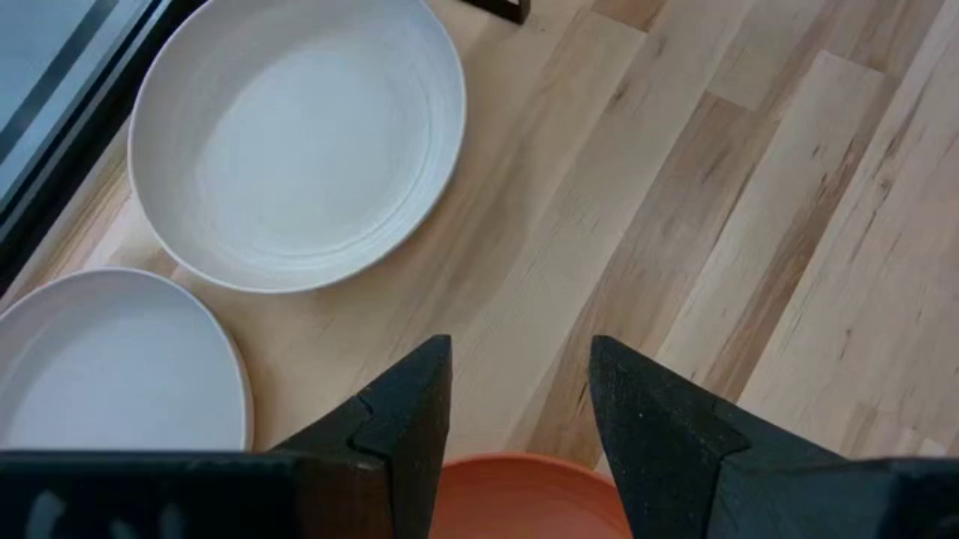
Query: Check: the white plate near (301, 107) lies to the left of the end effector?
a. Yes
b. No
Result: a
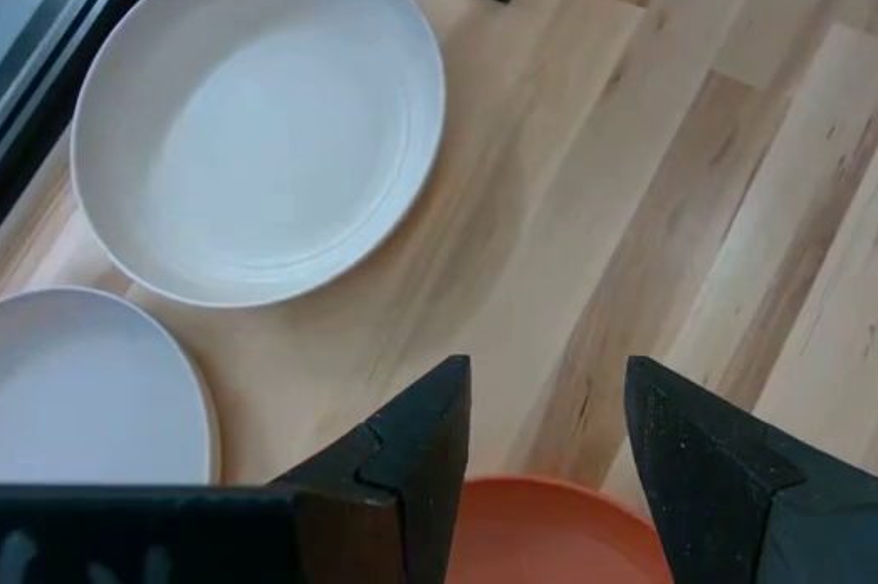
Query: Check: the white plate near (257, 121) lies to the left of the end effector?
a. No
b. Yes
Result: b
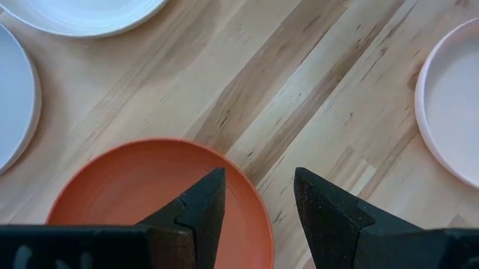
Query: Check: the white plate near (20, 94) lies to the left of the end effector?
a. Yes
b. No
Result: a
